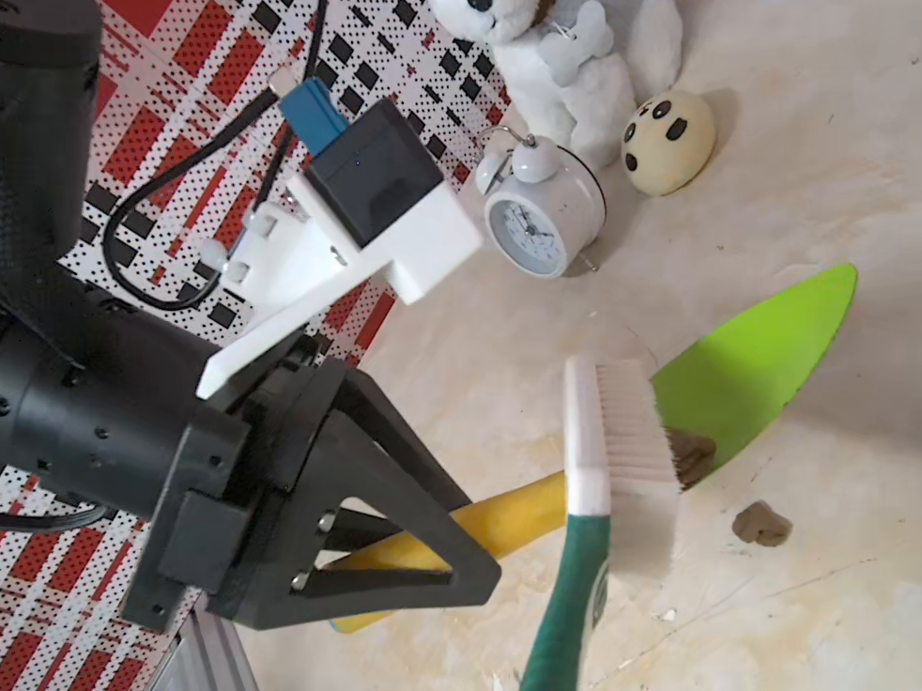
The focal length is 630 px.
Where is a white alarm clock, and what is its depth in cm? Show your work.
Position in the image: (545, 200)
Edges: (485, 156), (586, 245)
Apparent size = √((586 − 485)² + (245 − 156)²) = 135 px
Physical size ≈ 9.4 cm
Depth = focal length × physical size ÷ apparent size = 630 × 9.4 ÷ 135 = 43.9 cm
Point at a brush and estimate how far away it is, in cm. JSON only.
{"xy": [621, 462], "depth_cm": 16.2}
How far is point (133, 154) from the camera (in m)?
0.581
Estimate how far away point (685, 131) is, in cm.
42.9
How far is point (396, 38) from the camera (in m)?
0.690
